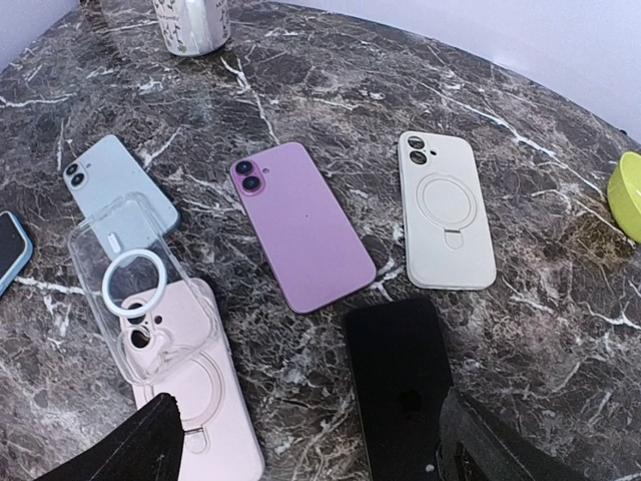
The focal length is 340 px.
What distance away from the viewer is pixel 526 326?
24.0cm

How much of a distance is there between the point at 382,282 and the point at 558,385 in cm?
18.0

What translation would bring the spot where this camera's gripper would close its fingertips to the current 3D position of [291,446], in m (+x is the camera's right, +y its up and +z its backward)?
(-0.013, -0.085, -0.108)

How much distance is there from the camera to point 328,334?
237 mm

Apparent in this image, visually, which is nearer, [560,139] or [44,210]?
[44,210]

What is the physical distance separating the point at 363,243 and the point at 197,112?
0.707 ft

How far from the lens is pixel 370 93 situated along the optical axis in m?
0.343

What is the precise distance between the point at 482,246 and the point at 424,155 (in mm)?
97

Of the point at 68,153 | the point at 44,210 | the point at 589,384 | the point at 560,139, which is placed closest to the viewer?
the point at 589,384

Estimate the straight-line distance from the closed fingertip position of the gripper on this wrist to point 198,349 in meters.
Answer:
0.145

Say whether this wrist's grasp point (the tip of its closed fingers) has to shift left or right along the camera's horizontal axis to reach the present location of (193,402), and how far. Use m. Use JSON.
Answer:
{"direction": "left", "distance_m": 0.078}

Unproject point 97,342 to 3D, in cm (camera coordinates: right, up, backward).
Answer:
(-16.6, -7.8, -22.4)

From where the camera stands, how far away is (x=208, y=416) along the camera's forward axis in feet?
0.648

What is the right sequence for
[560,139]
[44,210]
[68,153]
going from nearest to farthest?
[44,210] → [68,153] → [560,139]

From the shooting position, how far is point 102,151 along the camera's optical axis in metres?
0.292

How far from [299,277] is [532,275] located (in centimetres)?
20.4

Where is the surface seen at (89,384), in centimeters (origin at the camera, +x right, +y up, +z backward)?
(-16.9, -10.9, -21.0)

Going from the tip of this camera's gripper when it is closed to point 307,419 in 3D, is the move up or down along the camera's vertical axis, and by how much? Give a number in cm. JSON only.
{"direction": "down", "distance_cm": 6.8}

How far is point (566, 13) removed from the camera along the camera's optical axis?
11.91 inches

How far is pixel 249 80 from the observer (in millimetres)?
348

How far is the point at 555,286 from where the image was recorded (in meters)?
0.255

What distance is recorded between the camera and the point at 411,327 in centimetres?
23.5

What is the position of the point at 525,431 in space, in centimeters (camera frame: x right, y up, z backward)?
(16.7, -14.8, -20.3)

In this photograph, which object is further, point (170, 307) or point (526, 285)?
point (526, 285)

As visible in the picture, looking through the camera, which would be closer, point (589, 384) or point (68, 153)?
point (589, 384)

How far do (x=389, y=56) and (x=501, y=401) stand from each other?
0.390 m

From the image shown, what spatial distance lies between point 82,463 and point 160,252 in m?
0.210
